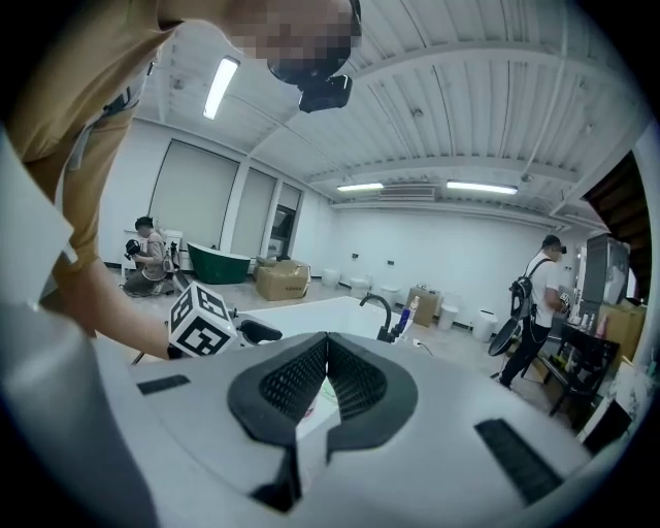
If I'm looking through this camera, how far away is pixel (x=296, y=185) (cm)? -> 394.5 cm.
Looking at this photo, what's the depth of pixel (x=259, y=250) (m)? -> 3.775 m.
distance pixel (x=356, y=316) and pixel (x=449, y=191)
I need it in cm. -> 333.9 cm.
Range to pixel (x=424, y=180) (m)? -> 2.672 m.
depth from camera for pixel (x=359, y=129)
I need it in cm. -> 188.0 cm.
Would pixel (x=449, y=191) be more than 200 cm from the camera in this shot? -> Yes.
